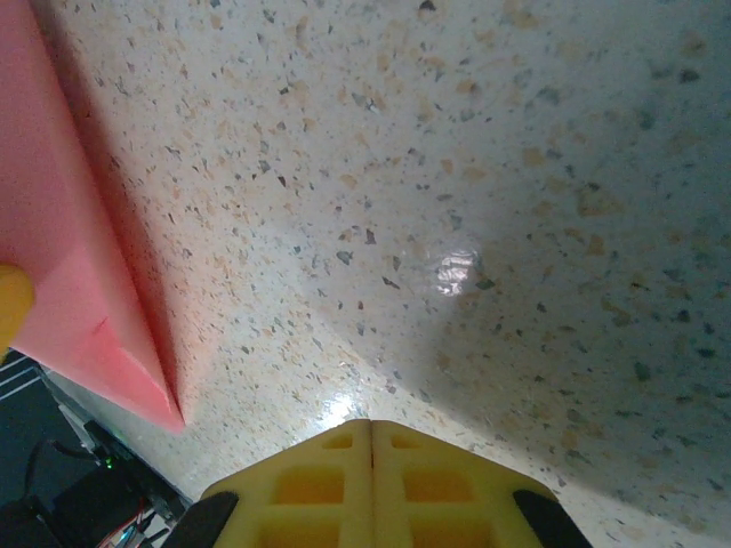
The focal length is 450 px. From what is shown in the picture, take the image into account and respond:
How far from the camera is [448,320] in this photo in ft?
0.278

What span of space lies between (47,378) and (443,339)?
2.286 ft

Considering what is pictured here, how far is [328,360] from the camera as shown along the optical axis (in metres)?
0.119

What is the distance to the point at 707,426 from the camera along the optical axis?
0.206ft

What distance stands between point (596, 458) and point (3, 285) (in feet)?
0.560

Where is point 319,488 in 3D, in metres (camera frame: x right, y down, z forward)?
(-0.008, 0.034, 0.073)

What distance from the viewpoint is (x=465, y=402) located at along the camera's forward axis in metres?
0.093

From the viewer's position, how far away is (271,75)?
84 millimetres

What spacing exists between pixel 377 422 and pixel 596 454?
0.040m

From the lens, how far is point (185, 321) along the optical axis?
0.563 ft

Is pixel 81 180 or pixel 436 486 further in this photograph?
pixel 81 180

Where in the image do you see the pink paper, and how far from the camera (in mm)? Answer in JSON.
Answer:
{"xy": [69, 263], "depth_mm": 162}

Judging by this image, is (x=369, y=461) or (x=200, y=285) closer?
(x=369, y=461)

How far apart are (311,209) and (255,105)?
24 mm

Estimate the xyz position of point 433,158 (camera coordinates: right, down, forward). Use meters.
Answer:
(0.010, -0.019, 0.070)

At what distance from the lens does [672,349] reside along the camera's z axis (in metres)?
0.061

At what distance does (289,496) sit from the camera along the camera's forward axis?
0.072 metres

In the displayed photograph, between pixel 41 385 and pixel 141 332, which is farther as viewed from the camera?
pixel 41 385
